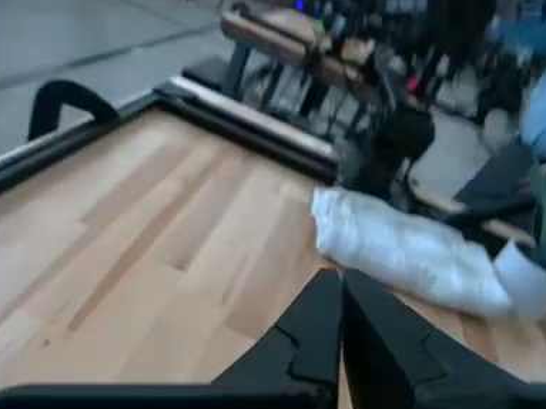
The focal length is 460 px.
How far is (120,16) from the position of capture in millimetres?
4173

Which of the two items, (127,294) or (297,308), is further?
(127,294)

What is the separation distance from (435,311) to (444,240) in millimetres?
145

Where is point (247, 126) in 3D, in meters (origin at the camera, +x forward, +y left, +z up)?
(0.778, 0.041, 0.130)

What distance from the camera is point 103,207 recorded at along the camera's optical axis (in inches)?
19.22

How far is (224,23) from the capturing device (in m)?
1.670

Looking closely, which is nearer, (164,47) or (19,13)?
(19,13)

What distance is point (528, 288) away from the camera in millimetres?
588

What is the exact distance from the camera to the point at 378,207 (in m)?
0.667

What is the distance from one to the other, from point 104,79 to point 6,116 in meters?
0.824

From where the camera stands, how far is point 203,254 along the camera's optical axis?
1.579 feet

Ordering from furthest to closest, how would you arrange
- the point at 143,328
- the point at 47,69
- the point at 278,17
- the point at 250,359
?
the point at 47,69, the point at 278,17, the point at 143,328, the point at 250,359

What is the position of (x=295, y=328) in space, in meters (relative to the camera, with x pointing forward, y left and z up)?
(0.073, -0.004, -0.020)

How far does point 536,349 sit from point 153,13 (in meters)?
4.784

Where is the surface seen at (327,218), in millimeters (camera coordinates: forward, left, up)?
(595, -71, -19)

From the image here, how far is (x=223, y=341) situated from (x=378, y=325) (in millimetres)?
339

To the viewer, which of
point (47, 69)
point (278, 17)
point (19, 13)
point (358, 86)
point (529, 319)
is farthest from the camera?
point (19, 13)

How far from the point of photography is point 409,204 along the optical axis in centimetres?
73.0

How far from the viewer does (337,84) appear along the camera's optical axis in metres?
1.625

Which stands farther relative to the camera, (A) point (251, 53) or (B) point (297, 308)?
(A) point (251, 53)

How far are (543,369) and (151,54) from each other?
360.9 centimetres

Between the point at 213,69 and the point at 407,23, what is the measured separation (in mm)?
1542

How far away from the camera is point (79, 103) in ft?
1.956
